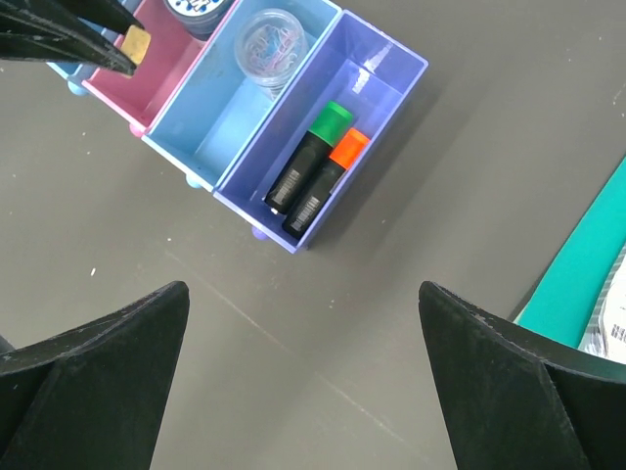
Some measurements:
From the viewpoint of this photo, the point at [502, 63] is 33.0 centimeters away.
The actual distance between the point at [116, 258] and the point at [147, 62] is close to 19.1 centimeters.
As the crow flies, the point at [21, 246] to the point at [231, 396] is 27.7 centimeters.
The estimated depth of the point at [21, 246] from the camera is 40.3 centimeters.
